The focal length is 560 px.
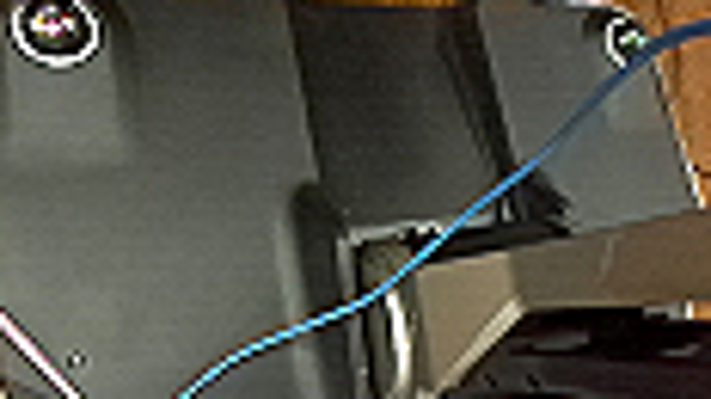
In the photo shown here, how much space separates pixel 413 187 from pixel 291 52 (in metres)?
0.15

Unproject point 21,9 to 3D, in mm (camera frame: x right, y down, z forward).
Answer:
(-221, -126, 392)

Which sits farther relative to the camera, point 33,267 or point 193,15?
point 193,15

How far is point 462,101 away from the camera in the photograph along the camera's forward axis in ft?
1.80

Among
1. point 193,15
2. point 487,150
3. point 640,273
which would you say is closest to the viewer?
point 640,273

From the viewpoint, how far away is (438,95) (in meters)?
0.54

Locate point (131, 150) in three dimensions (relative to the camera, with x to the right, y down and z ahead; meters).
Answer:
(-0.156, -0.034, 0.404)

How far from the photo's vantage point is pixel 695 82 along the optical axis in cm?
103.2

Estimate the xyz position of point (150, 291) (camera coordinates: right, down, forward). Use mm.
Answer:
(-137, 62, 381)

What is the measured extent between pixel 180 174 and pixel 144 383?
0.472 ft

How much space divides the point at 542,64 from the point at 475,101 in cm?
8.1

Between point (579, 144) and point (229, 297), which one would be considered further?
point (579, 144)

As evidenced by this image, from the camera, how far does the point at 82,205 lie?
1.263 ft

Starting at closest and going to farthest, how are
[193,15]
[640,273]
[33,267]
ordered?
[640,273] → [33,267] → [193,15]

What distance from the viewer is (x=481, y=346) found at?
0.29m

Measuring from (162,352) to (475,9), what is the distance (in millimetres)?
416

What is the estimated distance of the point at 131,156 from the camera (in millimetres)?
403

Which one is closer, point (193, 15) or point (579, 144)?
point (193, 15)

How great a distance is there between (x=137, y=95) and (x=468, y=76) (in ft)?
1.00

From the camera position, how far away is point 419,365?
324 mm

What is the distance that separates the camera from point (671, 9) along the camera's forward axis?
1.03 m

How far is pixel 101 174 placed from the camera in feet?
1.29

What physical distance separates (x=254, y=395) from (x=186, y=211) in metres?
0.14
